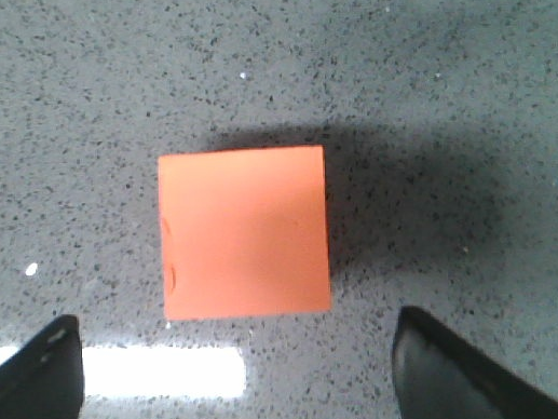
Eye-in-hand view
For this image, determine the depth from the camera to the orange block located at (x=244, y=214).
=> The camera is separated from the orange block located at (x=244, y=214) by 0.194 m.
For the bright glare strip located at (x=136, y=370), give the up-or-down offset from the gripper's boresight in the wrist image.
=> To bring the jaws onto the bright glare strip located at (x=136, y=370) vertically in the wrist view, the gripper should travel 0.091 m down.
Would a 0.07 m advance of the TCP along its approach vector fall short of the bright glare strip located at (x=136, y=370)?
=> yes
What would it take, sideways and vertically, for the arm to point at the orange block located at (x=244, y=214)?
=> Along its own axes, the gripper should go toward the orange block located at (x=244, y=214) by 0.001 m left and 0.000 m up.
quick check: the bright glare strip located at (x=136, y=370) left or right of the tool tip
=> The side of the gripper that the bright glare strip located at (x=136, y=370) is on is the left.
